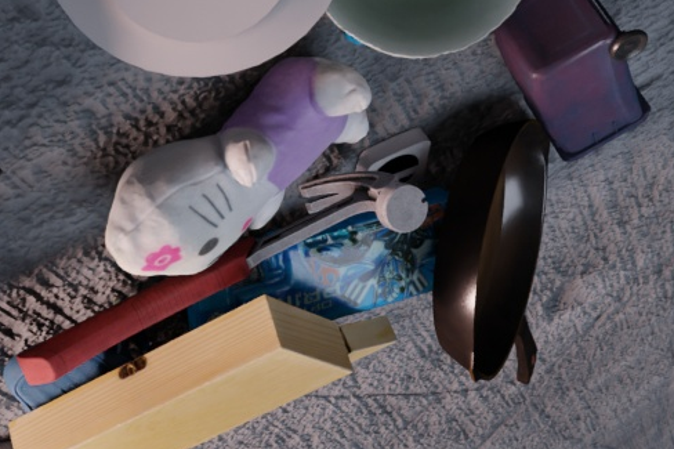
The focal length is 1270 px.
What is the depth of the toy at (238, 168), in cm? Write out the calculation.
Opposite edges: (111, 259), (362, 76)
True size across the line of sight ≈ 21.9 cm
Size in the image = √((362 - 111)² + (259 - 76)²) = 311 px
Distance = focal length · true size / size in the image = 1270 · 21.9 / 311 = 89.4 cm
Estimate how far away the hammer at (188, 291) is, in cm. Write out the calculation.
Opposite edges: (17, 356), (418, 188)
True size across the line of sight ≈ 32.7 cm
Size in the image = √((418 - 17)² + (356 - 188)²) = 435 px
Distance = focal length · true size / size in the image = 1270 · 32.7 / 435 = 95.5 cm
